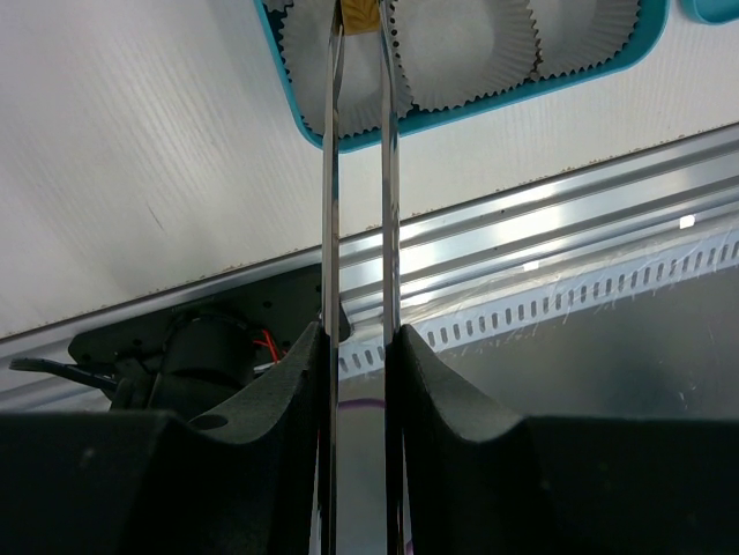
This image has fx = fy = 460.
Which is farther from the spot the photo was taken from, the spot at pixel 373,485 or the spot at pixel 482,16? spot at pixel 373,485
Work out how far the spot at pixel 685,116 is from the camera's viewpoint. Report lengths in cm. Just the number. 30.4
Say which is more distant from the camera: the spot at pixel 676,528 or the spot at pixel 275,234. spot at pixel 275,234
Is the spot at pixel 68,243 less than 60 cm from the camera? Yep.
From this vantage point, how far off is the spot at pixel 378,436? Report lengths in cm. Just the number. 43.2
